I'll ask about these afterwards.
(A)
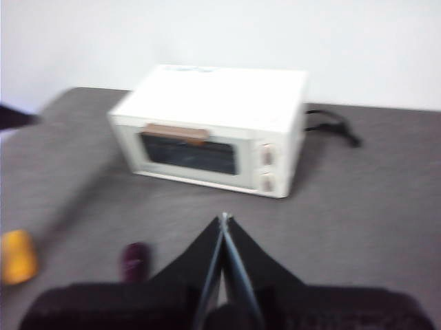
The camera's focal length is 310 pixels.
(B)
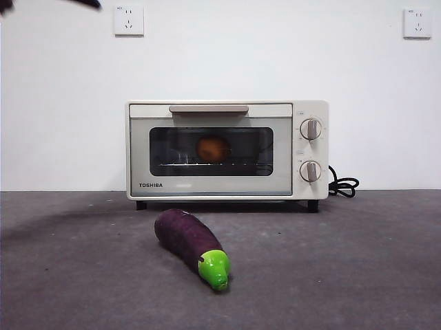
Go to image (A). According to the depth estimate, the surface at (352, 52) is 81.4 centimeters from the camera.
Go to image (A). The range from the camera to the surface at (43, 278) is 59.5 centimeters.
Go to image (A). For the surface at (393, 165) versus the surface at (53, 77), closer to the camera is the surface at (393, 165).
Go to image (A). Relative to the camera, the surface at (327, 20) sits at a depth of 77.6 centimeters.
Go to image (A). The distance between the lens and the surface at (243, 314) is 8.8 centimeters.
